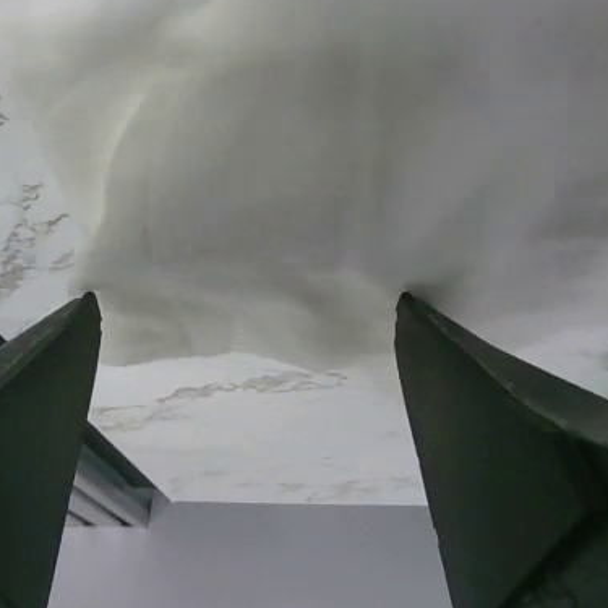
Current distance from fingertips to the cloth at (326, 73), in cm? Digits only.
=> 6.3
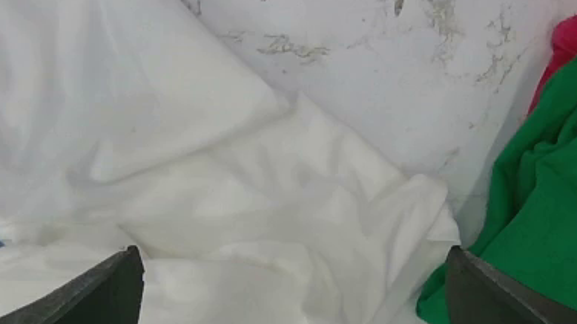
Current distance from fingertips to the cloth at (0, 21), in cm? Digits only.
=> 20.3
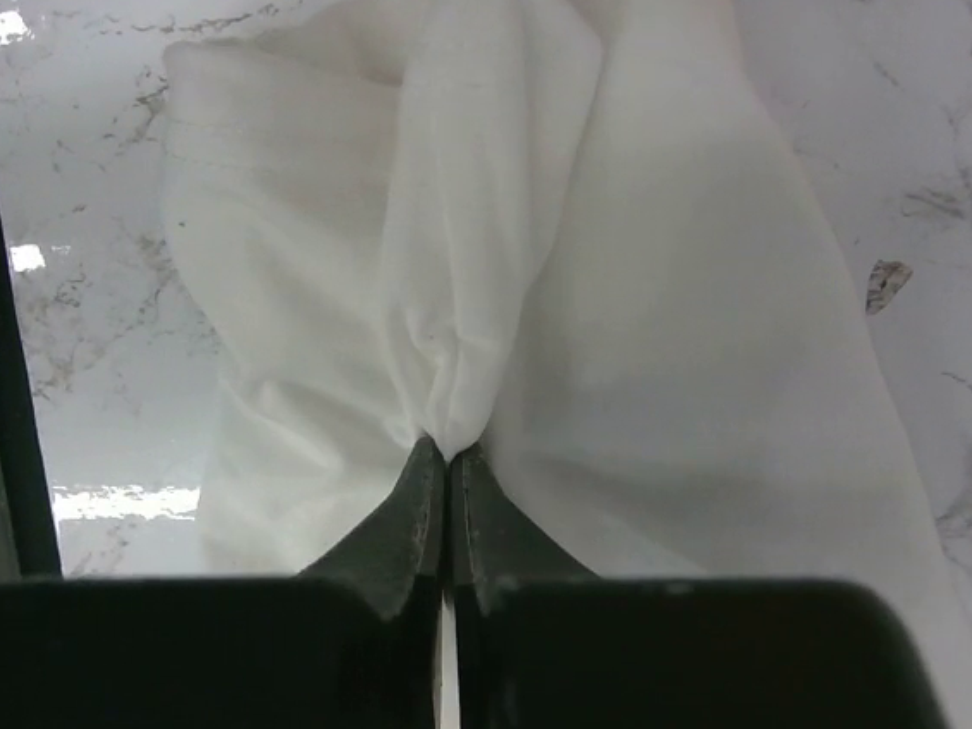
Current distance from fingertips to the cloth at (503, 200), in cm? Digits only.
=> 5.7
